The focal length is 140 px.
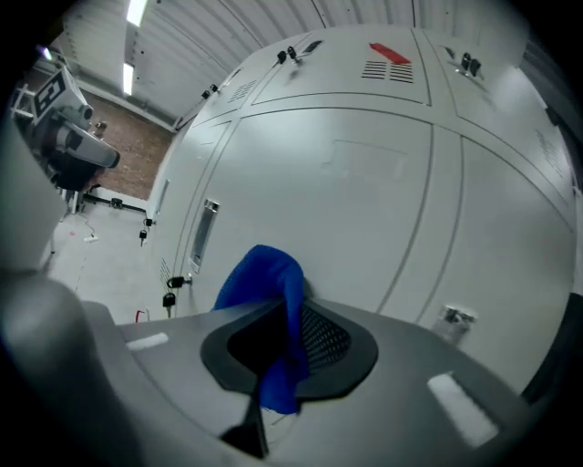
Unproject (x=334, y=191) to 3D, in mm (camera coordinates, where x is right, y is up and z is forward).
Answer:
(33, 31, 109)

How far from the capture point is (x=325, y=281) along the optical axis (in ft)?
0.336

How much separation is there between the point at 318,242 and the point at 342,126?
0.377 ft

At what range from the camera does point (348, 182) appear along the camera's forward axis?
4.13 inches

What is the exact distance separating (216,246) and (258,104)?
0.232 meters

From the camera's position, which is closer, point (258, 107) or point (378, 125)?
point (378, 125)

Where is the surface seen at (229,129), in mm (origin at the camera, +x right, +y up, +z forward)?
(-115, 178, 197)

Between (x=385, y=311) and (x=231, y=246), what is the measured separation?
159mm

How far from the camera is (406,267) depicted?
7.9cm

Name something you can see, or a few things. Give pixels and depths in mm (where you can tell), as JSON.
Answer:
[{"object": "pale grey locker door", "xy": [364, 211], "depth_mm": 97}, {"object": "blue cloth", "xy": [264, 274]}]

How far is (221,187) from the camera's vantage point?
174mm

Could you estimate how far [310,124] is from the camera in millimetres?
128

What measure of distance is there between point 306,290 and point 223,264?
0.342 feet

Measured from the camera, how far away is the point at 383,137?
95 millimetres

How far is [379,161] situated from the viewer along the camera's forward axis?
3.77 inches

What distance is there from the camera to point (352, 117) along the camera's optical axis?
0.110 metres

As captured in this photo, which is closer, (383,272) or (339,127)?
(383,272)

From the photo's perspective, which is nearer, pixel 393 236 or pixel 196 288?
pixel 393 236
